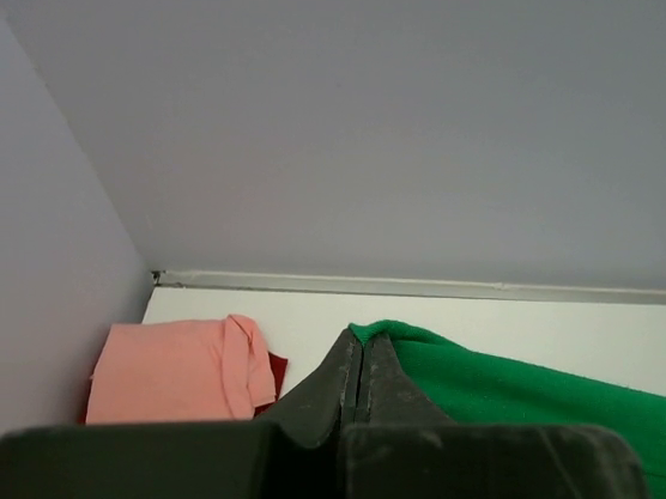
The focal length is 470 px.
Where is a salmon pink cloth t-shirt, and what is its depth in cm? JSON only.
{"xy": [182, 369], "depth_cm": 64.2}
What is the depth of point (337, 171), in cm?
64.4
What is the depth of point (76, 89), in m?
0.546
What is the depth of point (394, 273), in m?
0.825
